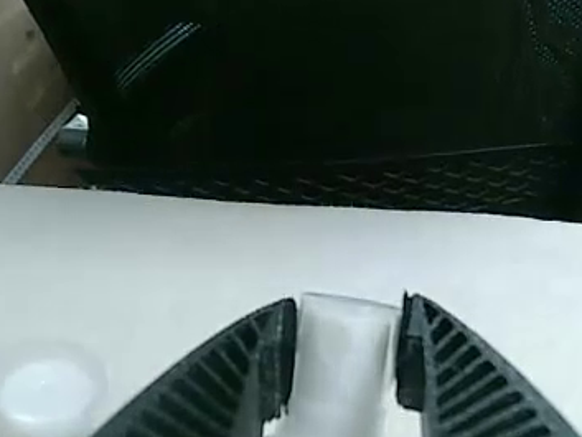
Looking at the spot at pixel [78, 70] and the spot at pixel [264, 264], the one further back is the spot at pixel [78, 70].
From the viewpoint of this photo, the spot at pixel [455, 129] is 560 millimetres away.
The depth of the spot at pixel [539, 55] exceeds that of the spot at pixel [371, 223] by 107 millimetres.
The estimated depth of the spot at pixel [493, 150] from the camera is 562 millimetres.
